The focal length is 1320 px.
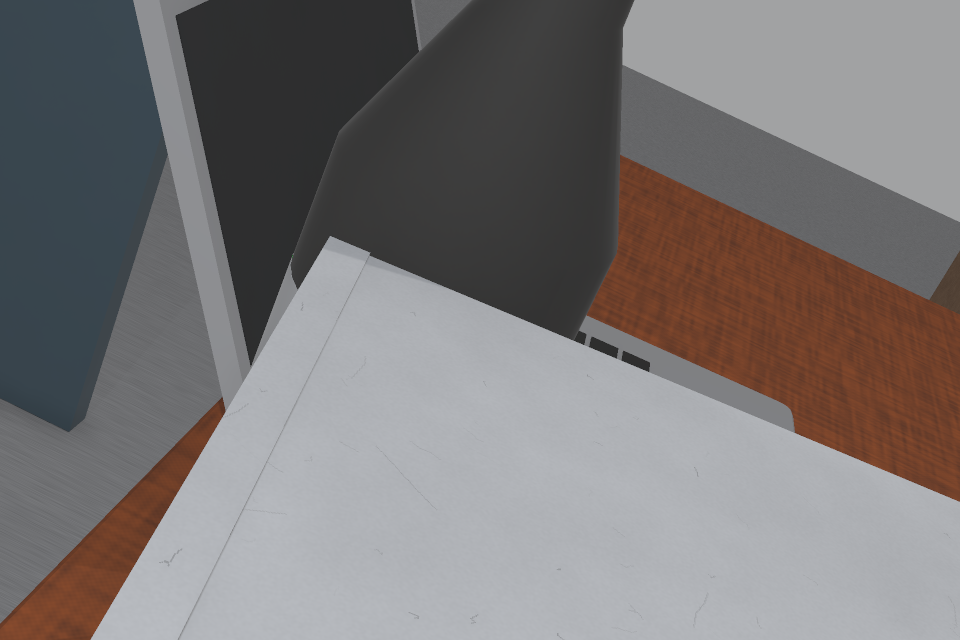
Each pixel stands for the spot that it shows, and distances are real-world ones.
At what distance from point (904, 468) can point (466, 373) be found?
0.562 meters

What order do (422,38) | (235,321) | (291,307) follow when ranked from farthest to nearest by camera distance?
(422,38), (235,321), (291,307)

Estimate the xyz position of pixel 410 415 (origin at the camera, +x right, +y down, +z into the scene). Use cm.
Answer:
(-1.3, 1.8, 24.3)

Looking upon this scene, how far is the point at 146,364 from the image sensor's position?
6.260 ft

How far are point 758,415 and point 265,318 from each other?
13.90 inches

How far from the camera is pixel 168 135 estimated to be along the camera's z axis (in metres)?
0.400

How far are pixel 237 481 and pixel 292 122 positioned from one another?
0.999ft

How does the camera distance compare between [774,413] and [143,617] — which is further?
[774,413]

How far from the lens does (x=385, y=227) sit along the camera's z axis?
0.995ft

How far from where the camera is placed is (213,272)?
416mm

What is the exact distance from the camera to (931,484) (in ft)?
2.493

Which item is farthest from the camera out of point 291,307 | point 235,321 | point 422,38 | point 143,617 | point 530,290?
point 422,38

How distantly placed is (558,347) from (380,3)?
37.2 cm

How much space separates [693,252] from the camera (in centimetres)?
95.0

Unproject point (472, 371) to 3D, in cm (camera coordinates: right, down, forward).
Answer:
(-0.2, 1.0, 26.8)

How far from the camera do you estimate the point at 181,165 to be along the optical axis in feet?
1.323

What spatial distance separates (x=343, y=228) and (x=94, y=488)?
140.7 cm

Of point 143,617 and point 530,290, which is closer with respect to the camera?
point 143,617

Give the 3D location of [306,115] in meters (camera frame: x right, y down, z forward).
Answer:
(-0.067, -0.079, 0.508)

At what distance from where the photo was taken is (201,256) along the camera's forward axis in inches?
16.31

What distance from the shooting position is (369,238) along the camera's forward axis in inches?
12.07

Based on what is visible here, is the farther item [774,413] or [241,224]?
[774,413]

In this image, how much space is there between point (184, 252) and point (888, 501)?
2.049 m
